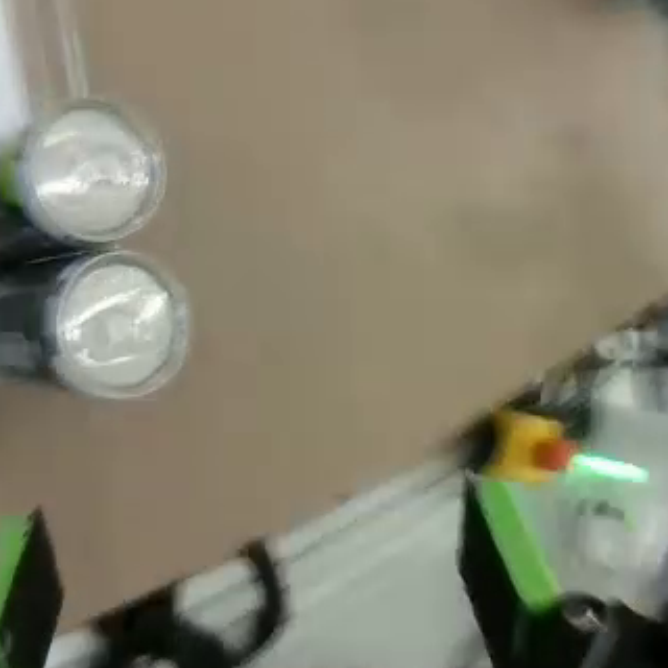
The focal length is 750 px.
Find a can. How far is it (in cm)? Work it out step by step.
Location: (86, 322)
Endpoints: (83, 255), (83, 391)
Apparent size = 391 - 255 = 136 px
Real size: about 4.9 cm
Distance = focal length * real size / apparent size = 750 * 4.9 / 136 = 27.0 cm
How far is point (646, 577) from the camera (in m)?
1.067
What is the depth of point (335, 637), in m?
0.691
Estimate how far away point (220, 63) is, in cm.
47.8
